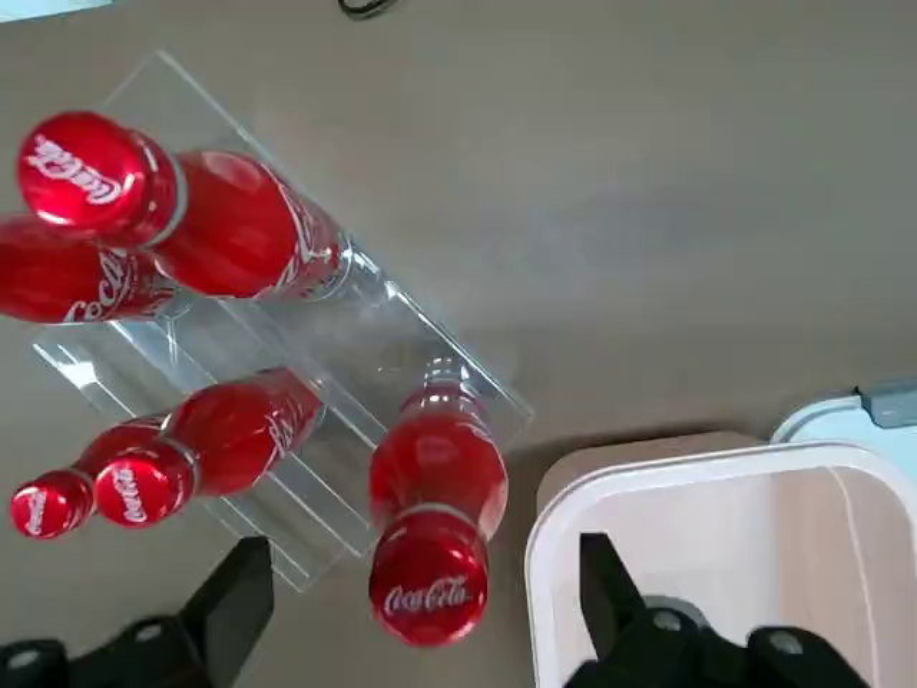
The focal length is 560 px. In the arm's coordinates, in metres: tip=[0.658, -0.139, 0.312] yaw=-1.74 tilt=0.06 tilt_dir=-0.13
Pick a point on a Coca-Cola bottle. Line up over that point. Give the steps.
Coca-Cola bottle: pixel (437, 473)
Spot straight below the gripper: (430, 540)
Error right in the picture ≈ 0.002 m
Error up in the picture ≈ 0.014 m
Picture right, in the arm's axes = (cos(yaw), sin(yaw)) = (cos(-1.74), sin(-1.74)) = (-0.168, -0.986)
Picture up, in the arm's axes = (-sin(yaw), cos(yaw)) = (0.986, -0.168)
Move = error right × picture right + error up × picture up = 0.002 × (-0.168, -0.986) + 0.014 × (0.986, -0.168) = (0.013, -0.004) m
Target = tip + move = (0.658, -0.139) + (0.013, -0.004) = (0.671, -0.143) m
Length of the move = √(0.013² + (-0.004)²) = 0.014 m
Lined up before moving (within 0.02 m)? 0.014 < 0.02, so yes
